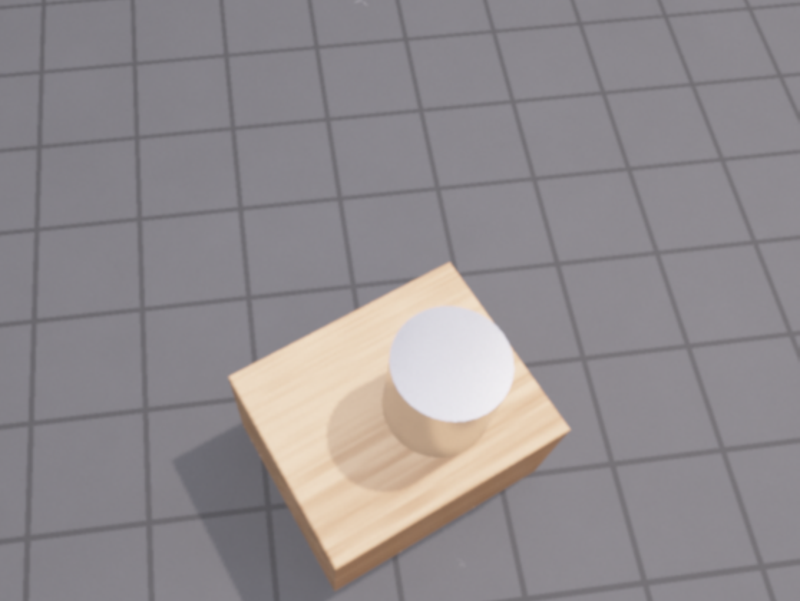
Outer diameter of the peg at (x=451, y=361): 32 millimetres
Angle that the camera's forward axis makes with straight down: 27 degrees
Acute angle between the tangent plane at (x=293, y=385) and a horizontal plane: 0 degrees
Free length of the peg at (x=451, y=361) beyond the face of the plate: 33 millimetres
